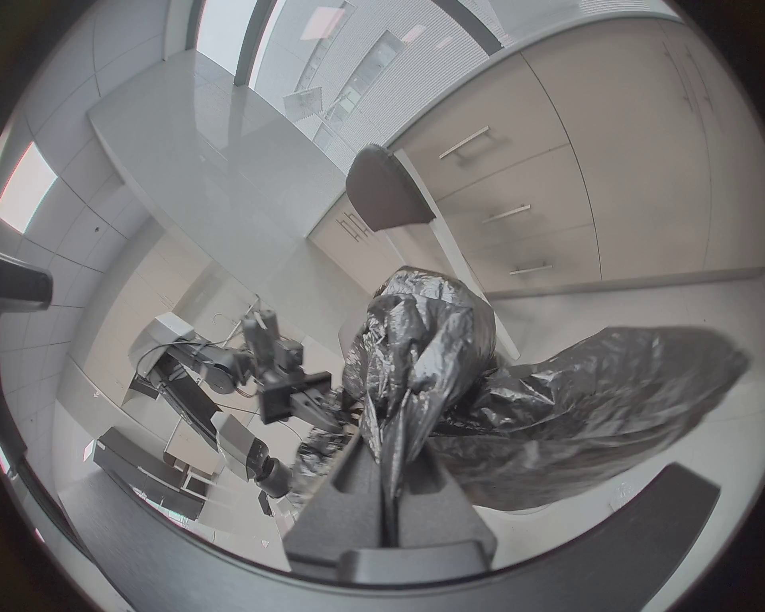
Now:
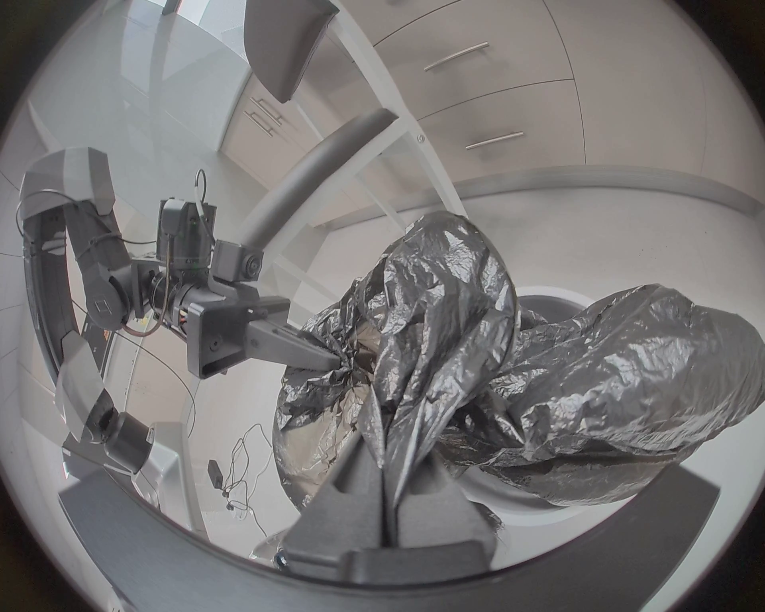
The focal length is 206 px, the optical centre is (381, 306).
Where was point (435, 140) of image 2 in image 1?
[487, 265]
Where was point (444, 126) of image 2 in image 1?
[495, 257]
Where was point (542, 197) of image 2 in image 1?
[569, 302]
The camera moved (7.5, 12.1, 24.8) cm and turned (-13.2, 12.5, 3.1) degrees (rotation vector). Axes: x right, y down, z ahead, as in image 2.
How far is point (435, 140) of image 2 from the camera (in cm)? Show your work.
Same point in image 1: (487, 265)
Lens distortion: too large to triangulate
Depth ≈ 46.0 cm
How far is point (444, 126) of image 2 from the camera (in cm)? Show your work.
Same point in image 1: (495, 257)
Lens distortion: too large to triangulate
Depth ≈ 41.2 cm
